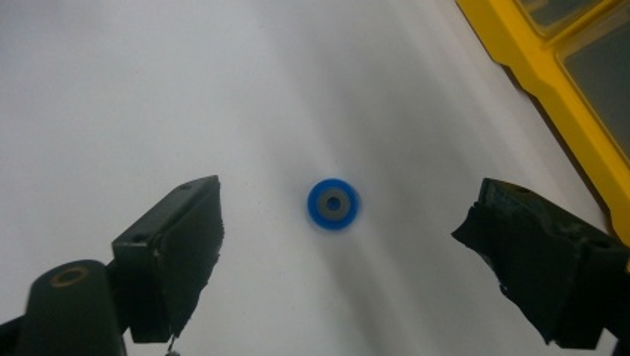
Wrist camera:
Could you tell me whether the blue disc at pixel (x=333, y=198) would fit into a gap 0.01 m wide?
No.
